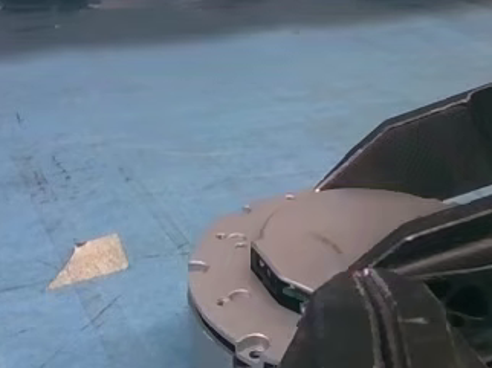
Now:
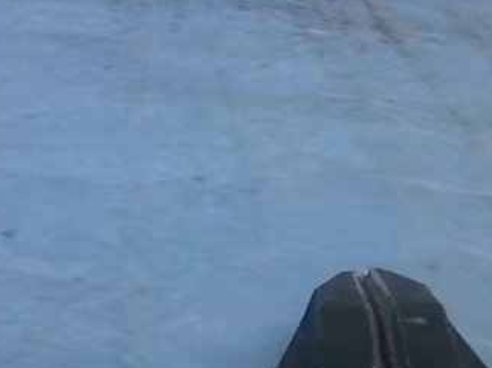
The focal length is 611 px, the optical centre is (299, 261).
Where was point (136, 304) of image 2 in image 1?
out of view
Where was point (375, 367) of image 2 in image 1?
on the gripper
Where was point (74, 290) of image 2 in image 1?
out of view
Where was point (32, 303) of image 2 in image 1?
out of view
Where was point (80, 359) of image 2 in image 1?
out of view
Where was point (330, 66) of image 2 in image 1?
out of view
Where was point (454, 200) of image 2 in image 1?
out of view
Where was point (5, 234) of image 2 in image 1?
out of view
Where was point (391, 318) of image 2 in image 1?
on the gripper
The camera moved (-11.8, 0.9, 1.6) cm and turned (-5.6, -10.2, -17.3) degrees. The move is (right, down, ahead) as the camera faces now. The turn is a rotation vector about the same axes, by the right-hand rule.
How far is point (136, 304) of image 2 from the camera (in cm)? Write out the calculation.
Same point in image 1: out of view, so can't triangulate
Depth ≈ 10.8 cm
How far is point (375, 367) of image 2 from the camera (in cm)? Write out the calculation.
Same point in image 1: it moves with the camera, so can't triangulate
Depth ≈ 7.1 cm
